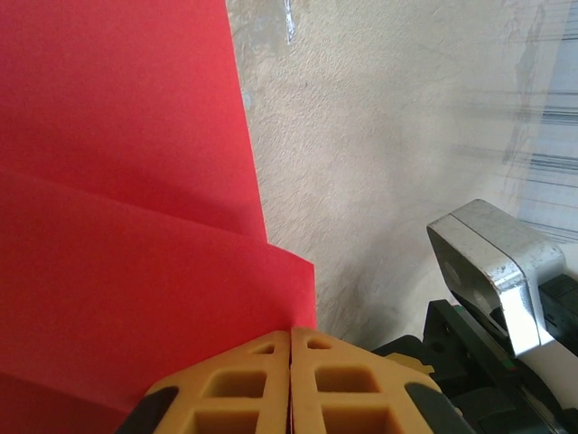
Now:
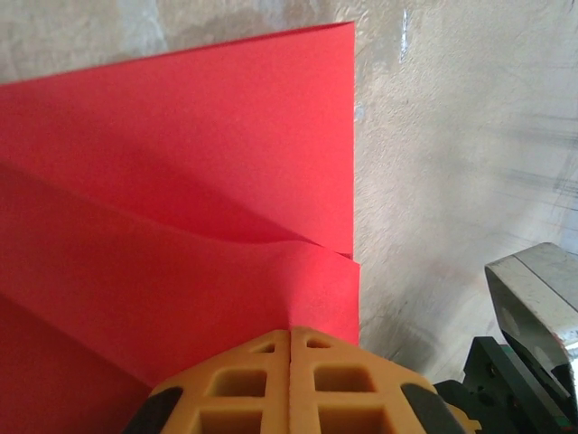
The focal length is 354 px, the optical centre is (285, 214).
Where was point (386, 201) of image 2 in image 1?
[299, 188]
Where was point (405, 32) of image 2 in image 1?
[289, 11]
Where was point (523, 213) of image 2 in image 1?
[471, 188]
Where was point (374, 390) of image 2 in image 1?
on the gripper
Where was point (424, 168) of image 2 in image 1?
[341, 152]
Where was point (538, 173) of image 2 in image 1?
[482, 147]
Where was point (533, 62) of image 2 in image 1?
[457, 38]
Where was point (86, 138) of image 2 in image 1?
out of view
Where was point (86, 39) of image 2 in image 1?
out of view
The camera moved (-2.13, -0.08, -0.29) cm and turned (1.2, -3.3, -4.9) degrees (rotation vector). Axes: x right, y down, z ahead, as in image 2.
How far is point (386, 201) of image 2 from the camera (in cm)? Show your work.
Match in image 1: (299, 188)
Lens distortion: small
Corrected for the turn = (299, 188) rotated by (-1.2, 3.3, 4.9) degrees = (321, 198)
Shift in x = 321 - 386 = -65 px
Pixels from centre = 321 - 285 = 36 px
Depth = (focal length * move right - pixels from centre * move ahead) / shift = (354 * (-2.13) - 36 * (-0.29)) / (-65) = (-754.02 - (-10.44)) / (-65) = -743.58 / (-65) = 11.4 cm
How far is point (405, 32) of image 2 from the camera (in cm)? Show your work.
Match in image 1: (289, 11)
Lens distortion: small
Corrected for the turn = (289, 11) rotated by (-1.2, 3.3, 4.9) degrees = (326, 22)
Shift in x = 326 - 405 = -79 px
Pixels from centre = 326 - 285 = 41 px
Depth = (focal length * move right - pixels from centre * move ahead) / shift = (354 * (-2.13) - 41 * (-0.29)) / (-79) = (-754.02 - (-11.89)) / (-79) = -742.13 / (-79) = 9.4 cm
